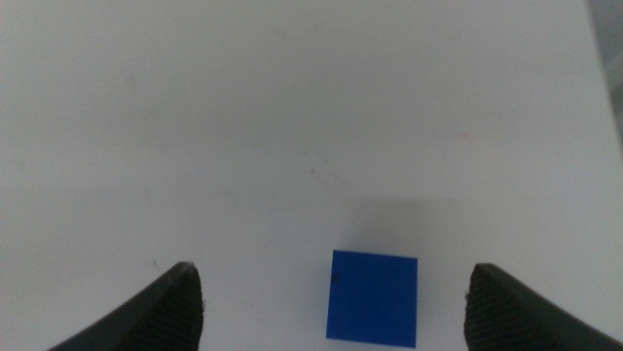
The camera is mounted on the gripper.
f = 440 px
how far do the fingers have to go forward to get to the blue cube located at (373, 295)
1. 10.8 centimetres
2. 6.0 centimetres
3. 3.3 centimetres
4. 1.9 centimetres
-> 1.
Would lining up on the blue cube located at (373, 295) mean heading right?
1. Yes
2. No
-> 1.
